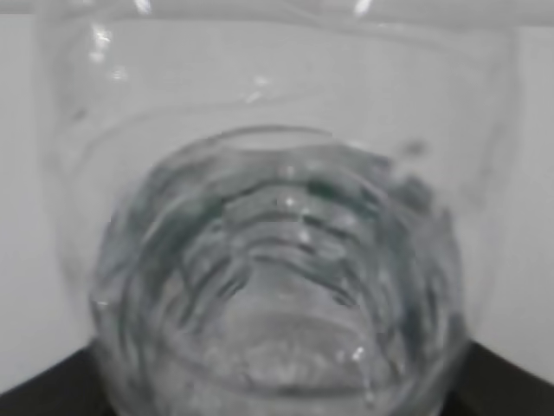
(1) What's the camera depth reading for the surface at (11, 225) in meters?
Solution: Roughly 0.218 m
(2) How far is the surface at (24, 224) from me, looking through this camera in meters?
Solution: Roughly 0.219 m
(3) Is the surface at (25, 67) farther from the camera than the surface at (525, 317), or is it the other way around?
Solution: The surface at (25, 67)
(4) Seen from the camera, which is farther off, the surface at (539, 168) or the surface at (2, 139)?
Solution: The surface at (2, 139)
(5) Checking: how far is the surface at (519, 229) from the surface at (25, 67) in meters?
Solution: Roughly 0.357 m
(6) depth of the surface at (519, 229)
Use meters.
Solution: Roughly 0.196 m
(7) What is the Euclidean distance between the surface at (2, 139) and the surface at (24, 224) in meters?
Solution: Roughly 0.083 m
